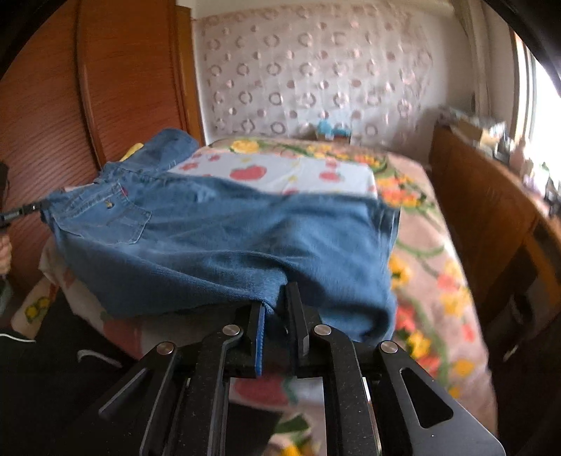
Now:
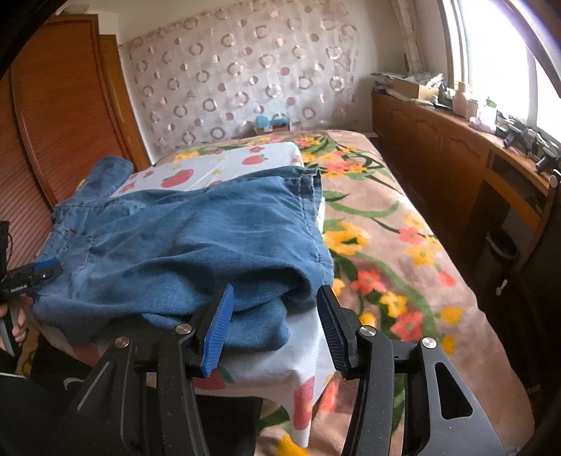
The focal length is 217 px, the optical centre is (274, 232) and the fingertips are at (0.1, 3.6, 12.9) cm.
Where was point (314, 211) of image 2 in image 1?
[389, 250]
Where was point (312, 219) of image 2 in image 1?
[386, 257]
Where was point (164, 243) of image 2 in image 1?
[251, 241]
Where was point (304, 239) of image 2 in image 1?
[381, 277]
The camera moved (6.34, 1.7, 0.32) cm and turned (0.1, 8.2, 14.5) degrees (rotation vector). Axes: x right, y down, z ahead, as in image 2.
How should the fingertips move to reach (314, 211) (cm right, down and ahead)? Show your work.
In image 1: (389, 250)
Lens distortion: too large to triangulate
Depth ~ 25.7 cm
Right of the camera = (x - centre x) * depth / focal length = (314 - 274) * 25.7 / 217 = 4.7 cm
Down from the camera = (y - centre y) * depth / focal length = (211 - 232) * 25.7 / 217 = -2.5 cm
From the fingertips = (right, down, depth) - fingertips = (4.7, -2.5, 25.7) - (0.1, 3.6, 12.9) = (4.6, -6.1, 12.8) cm
Is that point where the fingertips would close? no
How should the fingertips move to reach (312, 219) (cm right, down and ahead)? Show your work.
In image 1: (386, 257)
Lens distortion: too large to triangulate
Depth ~ 24.3 cm
Right of the camera = (x - centre x) * depth / focal length = (312 - 274) * 24.3 / 217 = 4.3 cm
Down from the camera = (y - centre y) * depth / focal length = (219 - 232) * 24.3 / 217 = -1.5 cm
From the fingertips = (right, down, depth) - fingertips = (4.3, -1.5, 24.3) - (0.1, 3.6, 12.9) = (4.2, -5.1, 11.4) cm
Is that point where the fingertips would close? no
